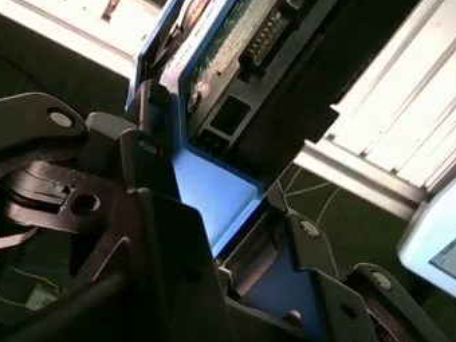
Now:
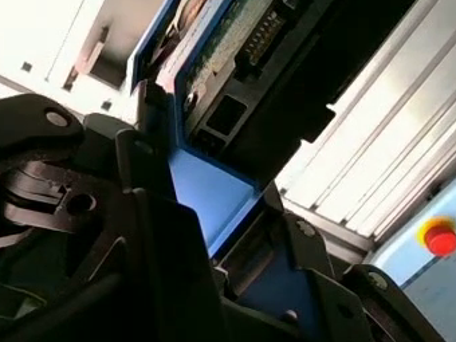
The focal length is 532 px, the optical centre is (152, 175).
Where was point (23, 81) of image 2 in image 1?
[59, 11]
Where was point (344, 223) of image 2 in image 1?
[394, 172]
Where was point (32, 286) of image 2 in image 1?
[44, 271]
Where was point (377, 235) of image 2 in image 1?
[430, 185]
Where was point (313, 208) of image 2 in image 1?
[362, 155]
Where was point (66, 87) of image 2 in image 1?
[105, 18]
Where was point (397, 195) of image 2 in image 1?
[453, 140]
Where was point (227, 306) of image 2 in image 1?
on the gripper
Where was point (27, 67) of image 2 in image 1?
out of view
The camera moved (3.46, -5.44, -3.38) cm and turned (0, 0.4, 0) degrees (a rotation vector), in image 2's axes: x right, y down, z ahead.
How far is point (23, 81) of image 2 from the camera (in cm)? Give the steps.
In image 1: (59, 11)
Lens distortion: small
Without the rotation = (59, 11) rotated by (0, -0.4, 0) degrees = (55, 11)
Disparity in y = 11 - 81 = -70 px
Pixels from centre = 11 - 175 = -164 px
Depth = (focal length × move down - pixels from centre × move ahead) / disparity = (532 × (-5.44) - (-164) × (-3.38)) / (-70) = (-2894.08 - 554.32) / (-70) = -3448.4 / (-70) = 49.3 cm
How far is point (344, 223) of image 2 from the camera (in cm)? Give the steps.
In image 1: (394, 172)
Lens distortion: small
Without the rotation = (394, 172) rotated by (0, -0.4, 0) degrees = (390, 172)
Disparity in y = 172 - 223 = -51 px
Pixels from centre = 172 - 175 = -3 px
Depth = (focal length × move down - pixels from centre × move ahead) / disparity = (532 × (-5.44) - (-3) × (-3.38)) / (-51) = (-2894.08 - 10.14) / (-51) = -2904.22 / (-51) = 56.9 cm
